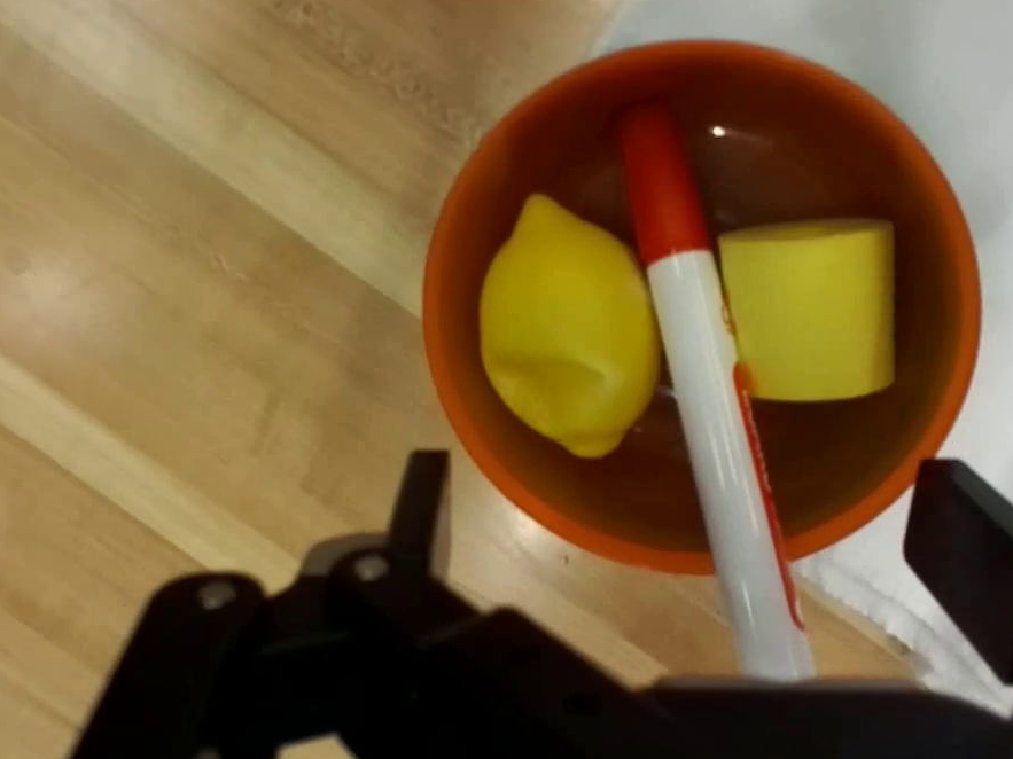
1. How far away does the orange bowl sit from the point where this was shot?
[1] 53.5 centimetres
[2] 33.2 centimetres
[3] 86.3 centimetres
[4] 20.6 centimetres
4
2. Quick check: width of the lemon at pixel (568, 328)?
[1] 10.2 centimetres
[2] 4.7 centimetres
[3] 6.9 centimetres
2
